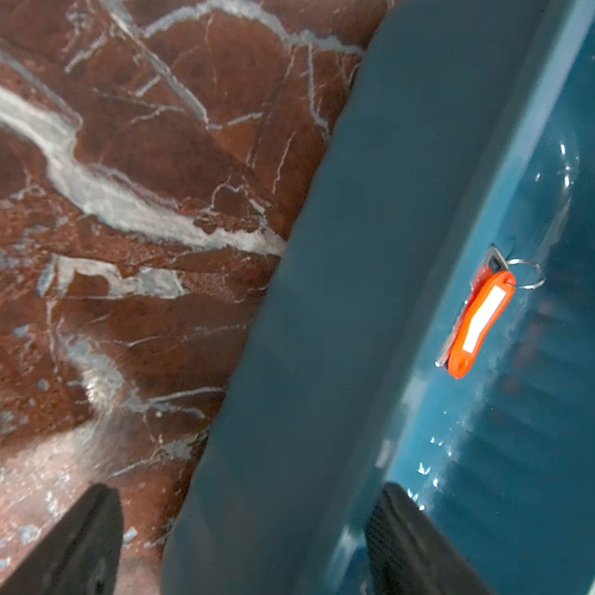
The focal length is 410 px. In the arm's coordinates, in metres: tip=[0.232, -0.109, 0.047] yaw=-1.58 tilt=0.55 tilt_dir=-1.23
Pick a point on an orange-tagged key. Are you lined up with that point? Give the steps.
Orange-tagged key: at (496, 293)
Spot straight below the gripper: (243, 505)
Gap right in the picture ≈ 0.140 m
Gap up in the picture ≈ 0.015 m
Picture right, in the arm's axes = (cos(yaw), sin(yaw)) = (cos(-1.58), sin(-1.58)) = (-0.009, -1.000)
Picture up, in the arm's axes = (-sin(yaw), cos(yaw)) = (1.000, -0.009)
Move = gap right × picture right + gap up × picture up = 0.140 × (-0.009, -1.000) + 0.015 × (1.000, -0.009) = (0.014, -0.140) m
New position = tip + move = (0.232, -0.109) + (0.014, -0.140) = (0.246, -0.249) m
Distance to move = √(0.014² + (-0.140)²) = 0.141 m
Lined up (within 0.02 m)? 0.141 ≥ 0.02, so no
